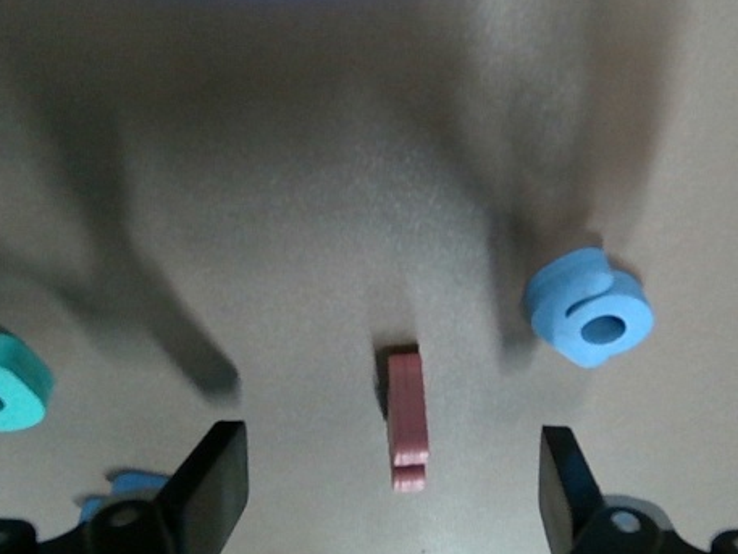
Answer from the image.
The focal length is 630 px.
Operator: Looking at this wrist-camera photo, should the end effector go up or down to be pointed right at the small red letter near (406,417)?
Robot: Up
